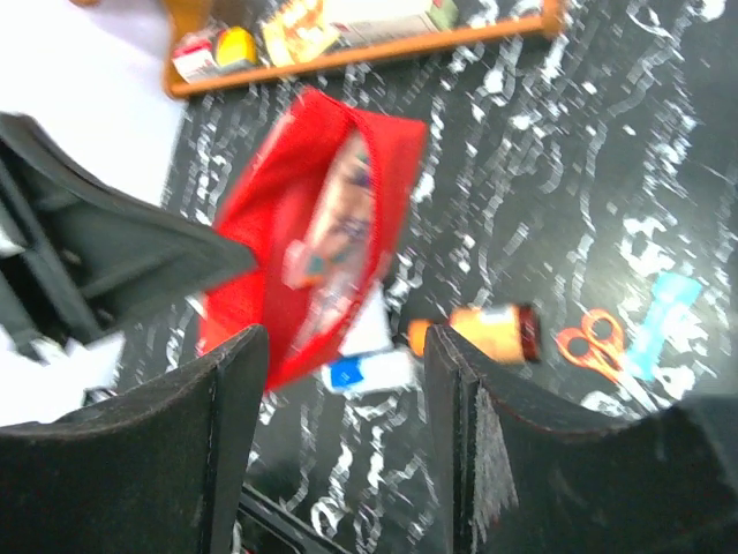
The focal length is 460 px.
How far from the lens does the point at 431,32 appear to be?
40.2 cm

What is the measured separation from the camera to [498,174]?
388mm

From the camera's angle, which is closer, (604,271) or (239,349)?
(239,349)

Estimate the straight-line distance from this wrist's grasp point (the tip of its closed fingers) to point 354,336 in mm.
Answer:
241

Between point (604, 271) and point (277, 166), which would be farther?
point (604, 271)

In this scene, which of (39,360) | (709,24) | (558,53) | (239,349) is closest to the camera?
(239,349)

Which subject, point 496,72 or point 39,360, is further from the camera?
point 496,72

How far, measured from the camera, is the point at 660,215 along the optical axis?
1.067ft

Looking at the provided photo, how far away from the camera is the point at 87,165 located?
21.68 inches

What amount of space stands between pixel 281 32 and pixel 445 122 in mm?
240

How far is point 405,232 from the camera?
425 mm

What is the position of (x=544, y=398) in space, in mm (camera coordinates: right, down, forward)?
(32, 21, 83)

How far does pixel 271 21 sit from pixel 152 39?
172mm

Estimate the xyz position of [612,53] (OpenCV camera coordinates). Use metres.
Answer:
(0.192, -0.179, 0.354)

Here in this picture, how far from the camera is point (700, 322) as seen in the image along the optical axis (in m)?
0.31

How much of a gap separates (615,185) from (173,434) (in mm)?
360

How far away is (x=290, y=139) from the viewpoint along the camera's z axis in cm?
20.2

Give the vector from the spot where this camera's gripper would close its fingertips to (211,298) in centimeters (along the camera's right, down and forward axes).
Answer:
(-7.3, -0.8, 8.2)

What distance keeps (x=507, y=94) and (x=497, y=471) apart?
0.39 meters

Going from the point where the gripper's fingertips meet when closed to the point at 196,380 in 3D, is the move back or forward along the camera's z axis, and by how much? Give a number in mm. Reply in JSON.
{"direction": "back", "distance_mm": 57}

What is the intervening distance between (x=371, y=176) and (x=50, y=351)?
15.6 centimetres

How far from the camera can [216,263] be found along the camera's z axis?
22.4cm

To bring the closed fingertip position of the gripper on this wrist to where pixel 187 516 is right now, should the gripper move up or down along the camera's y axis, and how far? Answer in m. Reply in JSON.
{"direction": "down", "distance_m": 0.024}

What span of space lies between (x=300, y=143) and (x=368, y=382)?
242 mm

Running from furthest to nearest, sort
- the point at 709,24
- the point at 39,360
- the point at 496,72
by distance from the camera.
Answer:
the point at 496,72
the point at 709,24
the point at 39,360

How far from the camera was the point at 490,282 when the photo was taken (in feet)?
1.25

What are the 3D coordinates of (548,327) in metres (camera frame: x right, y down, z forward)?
(0.139, 0.036, 0.353)
